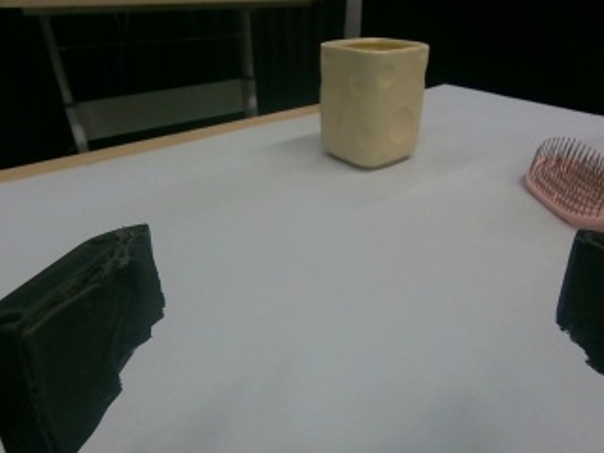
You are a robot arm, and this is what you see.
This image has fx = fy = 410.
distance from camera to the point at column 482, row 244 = 28.7 centimetres
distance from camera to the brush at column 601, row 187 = 34.1 centimetres
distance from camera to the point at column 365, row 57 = 34.6 centimetres
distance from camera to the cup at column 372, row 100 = 36.2 centimetres
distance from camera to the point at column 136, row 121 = 172.6 centimetres
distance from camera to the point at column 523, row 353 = 20.2 centimetres
